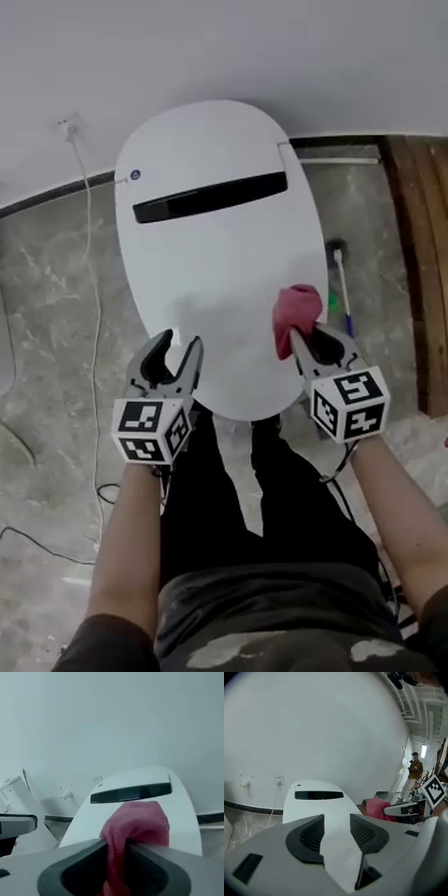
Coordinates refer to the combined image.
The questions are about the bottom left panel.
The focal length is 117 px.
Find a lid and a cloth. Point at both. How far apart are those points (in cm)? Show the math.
Lid: at (134, 779), depth ~ 44.5 cm
Cloth: at (122, 859), depth ~ 9.4 cm
Offset across the image ~ 10.5 cm
Depth offset = 44.5 - 9.4 = 35.1 cm
Straight-line distance = sqrt(offset across the image**2 + depth offset**2) = sqrt(10.5**2 + 35.1**2) = 36.6 cm
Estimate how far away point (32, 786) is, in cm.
117.9
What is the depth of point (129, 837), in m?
0.099
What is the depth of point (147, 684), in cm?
43.8
